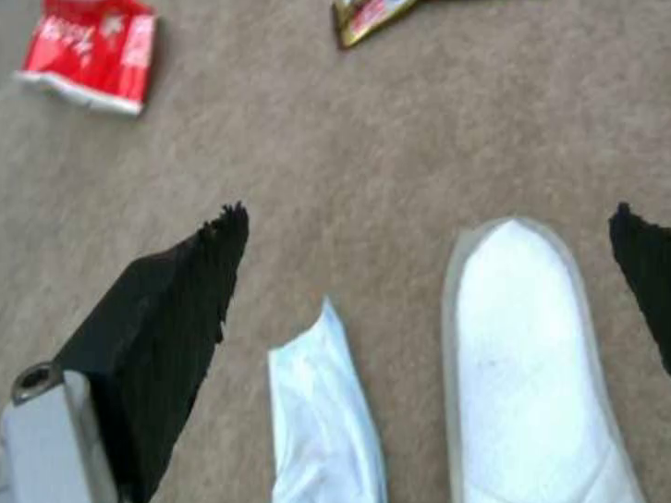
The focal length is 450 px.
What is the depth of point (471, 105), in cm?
33.1
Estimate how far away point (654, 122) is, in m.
0.303
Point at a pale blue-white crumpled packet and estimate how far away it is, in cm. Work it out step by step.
Pixel: (325, 429)
Edge pixels: (271, 409), (369, 408)
Apparent size = √((369 - 271)² + (409 - 408)²) = 98 px
Physical size ≈ 5.6 cm
Depth = focal length × physical size / apparent size = 450 × 5.6 / 98 = 25.7 cm
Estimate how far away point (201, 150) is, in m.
0.355
